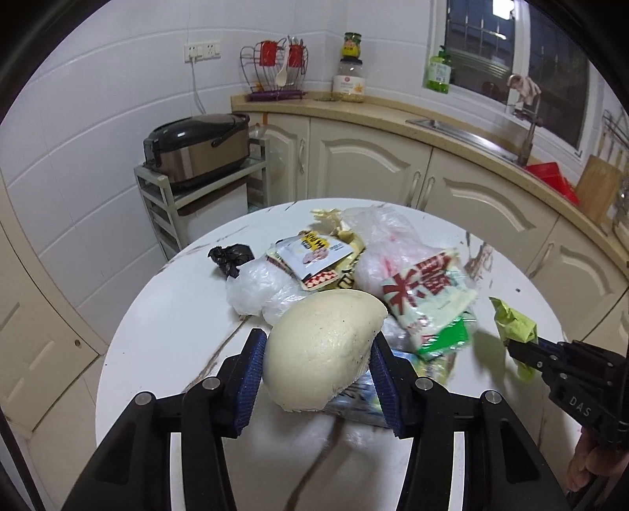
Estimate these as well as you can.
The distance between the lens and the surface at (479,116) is 820 mm.
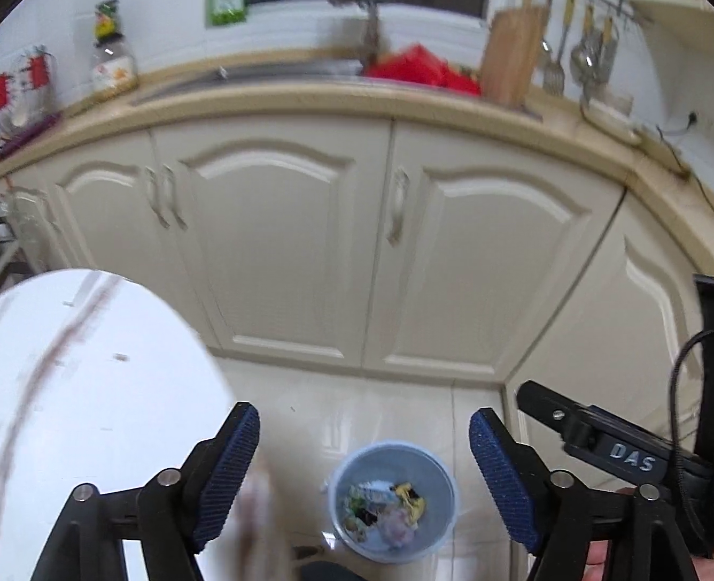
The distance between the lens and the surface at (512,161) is 501 mm.
